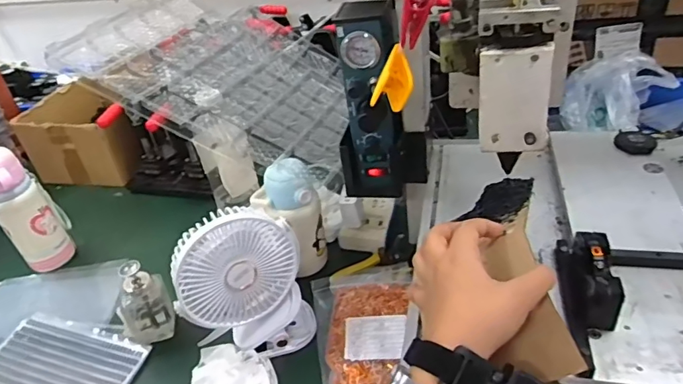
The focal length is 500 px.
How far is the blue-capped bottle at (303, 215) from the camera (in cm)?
72.9
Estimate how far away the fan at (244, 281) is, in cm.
62.4
